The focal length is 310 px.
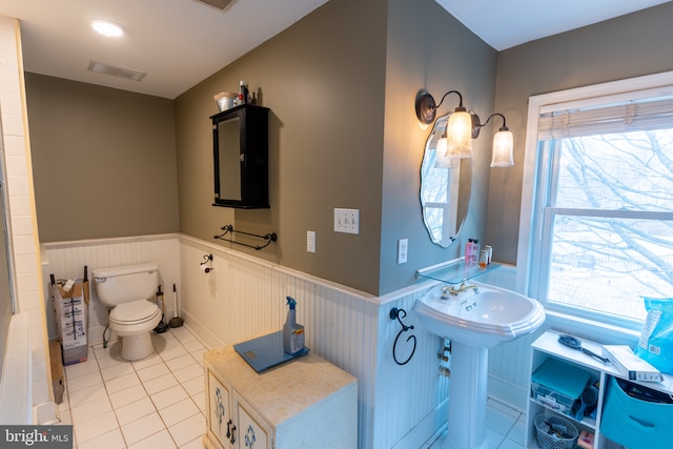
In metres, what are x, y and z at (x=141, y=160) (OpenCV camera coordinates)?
(-1.99, -0.65, 3.13)

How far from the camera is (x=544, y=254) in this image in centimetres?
208

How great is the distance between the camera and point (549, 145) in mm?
2004

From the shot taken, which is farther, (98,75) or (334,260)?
(98,75)

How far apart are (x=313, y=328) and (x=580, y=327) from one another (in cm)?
163

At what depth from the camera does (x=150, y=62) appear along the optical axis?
7.71ft

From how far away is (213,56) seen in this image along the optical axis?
2230 millimetres

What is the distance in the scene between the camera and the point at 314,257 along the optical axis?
178cm

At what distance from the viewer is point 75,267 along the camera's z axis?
285cm

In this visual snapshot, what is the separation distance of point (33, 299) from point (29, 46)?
1706 mm

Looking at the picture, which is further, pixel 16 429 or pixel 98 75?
pixel 98 75

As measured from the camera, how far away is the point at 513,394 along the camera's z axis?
215 cm

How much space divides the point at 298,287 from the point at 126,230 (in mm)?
2293

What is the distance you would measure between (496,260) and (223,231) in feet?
7.10

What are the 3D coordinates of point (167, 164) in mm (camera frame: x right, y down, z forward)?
(-1802, -640, 3281)

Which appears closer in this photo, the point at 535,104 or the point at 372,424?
the point at 372,424

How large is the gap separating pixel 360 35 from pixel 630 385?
7.09 feet

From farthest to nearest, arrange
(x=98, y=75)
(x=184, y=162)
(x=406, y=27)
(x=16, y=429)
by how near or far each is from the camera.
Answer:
1. (x=184, y=162)
2. (x=98, y=75)
3. (x=406, y=27)
4. (x=16, y=429)

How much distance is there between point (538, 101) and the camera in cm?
198

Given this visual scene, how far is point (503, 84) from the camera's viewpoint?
2148 millimetres

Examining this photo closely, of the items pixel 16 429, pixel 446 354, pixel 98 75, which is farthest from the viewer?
pixel 98 75

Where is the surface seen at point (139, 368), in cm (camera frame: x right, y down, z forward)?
(-166, 121, 259)

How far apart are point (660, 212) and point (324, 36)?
6.68 ft
